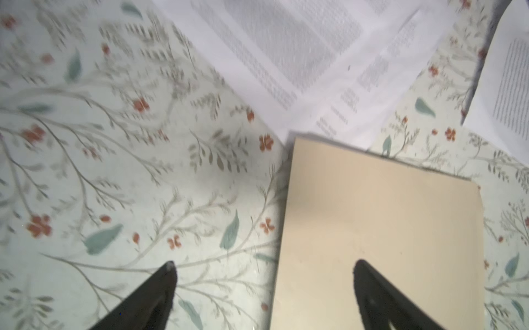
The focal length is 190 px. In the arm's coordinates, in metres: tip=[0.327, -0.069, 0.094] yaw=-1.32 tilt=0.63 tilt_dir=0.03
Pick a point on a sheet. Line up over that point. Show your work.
Sheet: pixel (322, 63)
Going straight down, the gripper lands at: (248, 234)
Offset right in the picture ~ 0.085 m
Offset up in the picture ~ 0.179 m
Picture right, in the arm's axes = (cos(yaw), sin(yaw)) = (cos(-1.32), sin(-1.32)) = (0.248, -0.969)
Picture up, in the arm's axes = (-sin(yaw), cos(yaw)) = (0.969, 0.248)
Move = offset right * picture right + offset up * picture up = 0.085 * (0.248, -0.969) + 0.179 * (0.969, 0.248) = (0.195, -0.038) m
New position = tip + move = (0.327, -0.069) + (0.195, -0.038) = (0.522, -0.107) m
Length of the move = sqrt(0.195**2 + (-0.038)**2) = 0.199 m
Lined up before the move (within 0.02 m)? 0.199 >= 0.02, so no
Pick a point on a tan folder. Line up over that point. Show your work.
Tan folder: pixel (377, 210)
Going straight down, the gripper lands at: (248, 234)
Offset right in the picture ~ 0.139 m
Offset up in the picture ~ 0.020 m
Picture right, in the arm's axes = (cos(yaw), sin(yaw)) = (cos(-1.32), sin(-1.32)) = (0.248, -0.969)
Picture up, in the arm's axes = (-sin(yaw), cos(yaw)) = (0.969, 0.248)
Move = offset right * picture right + offset up * picture up = 0.139 * (0.248, -0.969) + 0.020 * (0.969, 0.248) = (0.054, -0.130) m
New position = tip + move = (0.327, -0.069) + (0.054, -0.130) = (0.381, -0.199) m
Length of the move = sqrt(0.054**2 + (-0.130)**2) = 0.141 m
Lined up before the move (within 0.02 m)? 0.141 >= 0.02, so no
